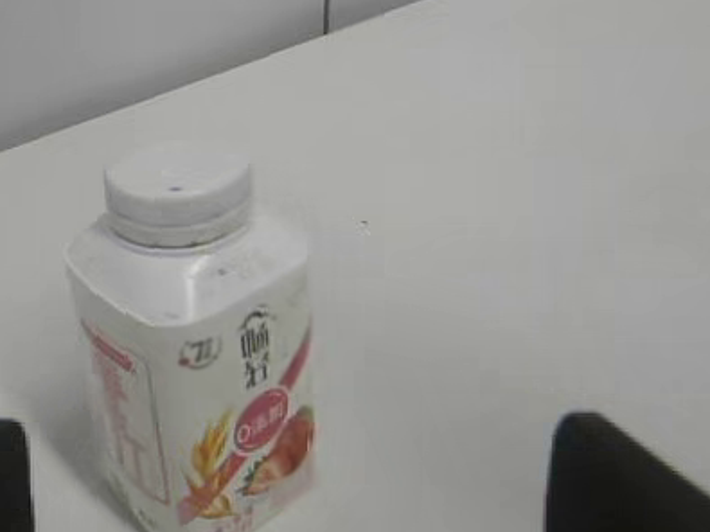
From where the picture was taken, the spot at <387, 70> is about 58.1 cm away.
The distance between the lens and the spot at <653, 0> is 71.7 cm.
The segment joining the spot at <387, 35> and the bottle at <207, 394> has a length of 43.5 cm.
